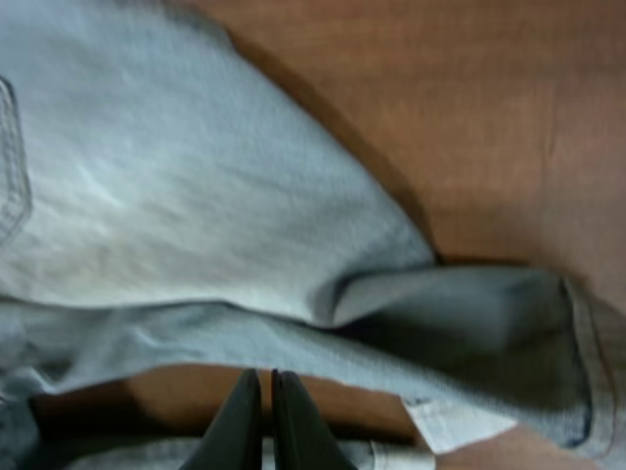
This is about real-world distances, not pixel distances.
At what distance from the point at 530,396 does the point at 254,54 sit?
0.578ft

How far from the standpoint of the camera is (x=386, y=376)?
16.0 cm

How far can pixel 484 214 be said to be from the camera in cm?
20.3

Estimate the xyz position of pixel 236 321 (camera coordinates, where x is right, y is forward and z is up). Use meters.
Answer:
(-0.034, 0.185, -0.038)

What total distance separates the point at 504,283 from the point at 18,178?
0.251 meters

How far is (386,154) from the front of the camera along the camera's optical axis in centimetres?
20.0

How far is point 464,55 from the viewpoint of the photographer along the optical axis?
0.616 ft

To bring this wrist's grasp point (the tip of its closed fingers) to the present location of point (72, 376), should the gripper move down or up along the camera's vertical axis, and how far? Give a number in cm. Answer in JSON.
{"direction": "down", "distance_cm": 3.4}

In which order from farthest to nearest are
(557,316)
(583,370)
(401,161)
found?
(401,161)
(557,316)
(583,370)

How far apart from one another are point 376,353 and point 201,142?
124 mm

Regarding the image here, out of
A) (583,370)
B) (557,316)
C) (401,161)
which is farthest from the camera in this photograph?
(401,161)

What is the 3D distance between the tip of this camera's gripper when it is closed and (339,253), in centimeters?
9.9

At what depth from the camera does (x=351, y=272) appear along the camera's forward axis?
7.48 inches

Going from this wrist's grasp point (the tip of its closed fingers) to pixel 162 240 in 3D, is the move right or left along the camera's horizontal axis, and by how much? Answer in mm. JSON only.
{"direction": "left", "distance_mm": 65}

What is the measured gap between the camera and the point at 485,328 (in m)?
0.187

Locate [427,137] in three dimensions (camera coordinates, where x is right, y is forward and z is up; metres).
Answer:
(0.051, 0.197, 0.044)

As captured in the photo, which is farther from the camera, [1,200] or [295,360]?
[1,200]

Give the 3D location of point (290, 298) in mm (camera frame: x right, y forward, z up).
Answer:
(-10, 178, -26)

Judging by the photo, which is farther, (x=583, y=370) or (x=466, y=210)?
(x=466, y=210)

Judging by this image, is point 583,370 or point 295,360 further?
point 295,360

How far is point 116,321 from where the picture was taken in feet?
0.658

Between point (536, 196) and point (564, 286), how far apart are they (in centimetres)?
4.1

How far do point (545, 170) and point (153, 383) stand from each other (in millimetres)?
232

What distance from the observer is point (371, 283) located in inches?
7.50

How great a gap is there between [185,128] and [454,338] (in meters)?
0.156

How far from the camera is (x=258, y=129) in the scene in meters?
0.194

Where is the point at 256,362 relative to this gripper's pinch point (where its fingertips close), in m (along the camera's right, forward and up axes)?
(-0.017, 0.096, -0.023)
